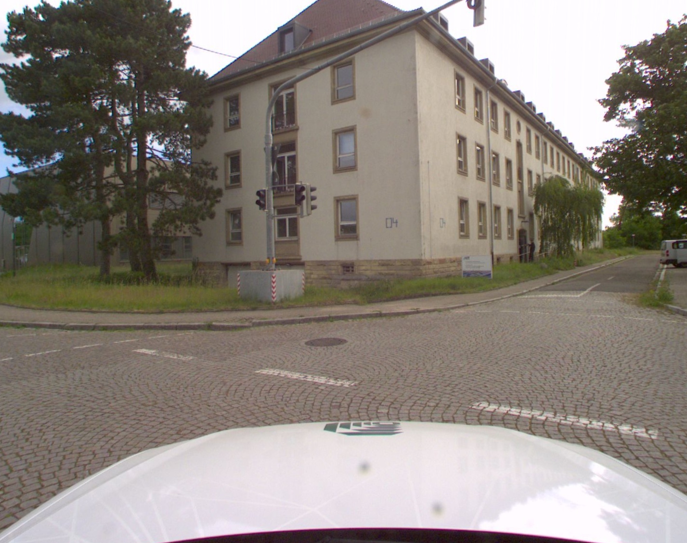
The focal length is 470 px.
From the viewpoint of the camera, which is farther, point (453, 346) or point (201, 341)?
point (201, 341)

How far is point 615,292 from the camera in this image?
1543cm

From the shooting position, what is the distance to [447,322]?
9986 millimetres

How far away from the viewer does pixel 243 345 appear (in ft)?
26.7

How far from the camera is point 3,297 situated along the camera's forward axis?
54.4ft

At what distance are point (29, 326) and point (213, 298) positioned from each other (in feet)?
14.6

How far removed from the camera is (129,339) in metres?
9.40

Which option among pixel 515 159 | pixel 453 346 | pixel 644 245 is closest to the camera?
pixel 453 346

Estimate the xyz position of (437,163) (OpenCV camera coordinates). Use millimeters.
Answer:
(4716, -5308, 22744)

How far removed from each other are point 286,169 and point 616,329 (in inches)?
811

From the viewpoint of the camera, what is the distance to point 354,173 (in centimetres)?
2322

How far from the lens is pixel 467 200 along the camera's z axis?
25.8 metres

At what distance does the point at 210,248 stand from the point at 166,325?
63.3 feet

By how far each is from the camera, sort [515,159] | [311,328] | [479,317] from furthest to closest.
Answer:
[515,159] > [479,317] > [311,328]

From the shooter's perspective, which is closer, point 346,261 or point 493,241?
point 346,261

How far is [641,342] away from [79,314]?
13.3m

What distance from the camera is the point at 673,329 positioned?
8365mm

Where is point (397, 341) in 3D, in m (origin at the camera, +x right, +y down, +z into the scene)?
(0.92, 1.16, 7.96)

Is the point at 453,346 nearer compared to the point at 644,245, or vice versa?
the point at 453,346

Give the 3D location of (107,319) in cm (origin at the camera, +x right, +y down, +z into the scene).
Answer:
(-601, 118, 1216)

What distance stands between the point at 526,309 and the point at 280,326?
6.19m

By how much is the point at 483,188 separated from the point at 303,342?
22.7m

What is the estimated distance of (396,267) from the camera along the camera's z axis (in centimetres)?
2204
